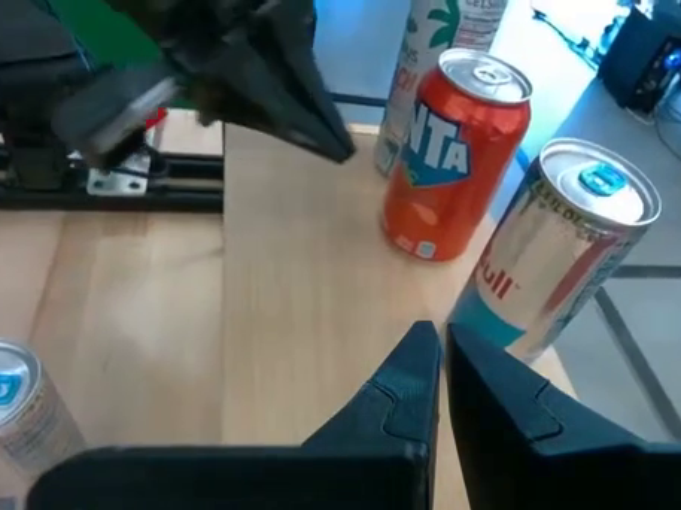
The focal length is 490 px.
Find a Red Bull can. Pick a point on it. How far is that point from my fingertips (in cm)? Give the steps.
Where the fingertips would meet: at (454, 347), depth ≈ 10.9 cm
Red Bull can: at (581, 213), depth ≈ 17.7 cm
Forward = object depth - fingertip depth = 17.7 - 10.9 = 6.8 cm
Right of the fingertips ≈ 5.3 cm
Down from the fingertips ≈ -3.7 cm
Total distance = sqrt(forward^2 + right^2 + down^2) = sqrt(6.8^2 + 5.3^2 + (-3.7)^2) = 9.4 cm
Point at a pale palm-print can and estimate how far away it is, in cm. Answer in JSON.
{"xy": [449, 23], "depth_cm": 28.4}
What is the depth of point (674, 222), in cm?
234.9
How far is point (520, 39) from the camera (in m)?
3.516
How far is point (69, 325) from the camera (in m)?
0.385
